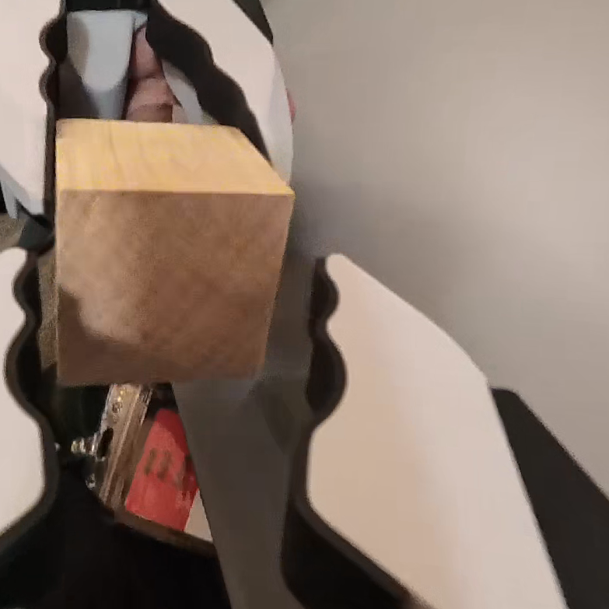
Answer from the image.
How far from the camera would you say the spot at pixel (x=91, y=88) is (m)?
Roughly 0.216 m
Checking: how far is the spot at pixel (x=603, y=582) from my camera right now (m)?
Roughly 0.075 m
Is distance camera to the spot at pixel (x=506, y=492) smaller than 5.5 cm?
No
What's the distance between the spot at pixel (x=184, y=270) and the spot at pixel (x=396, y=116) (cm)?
Roughly 13.8 cm
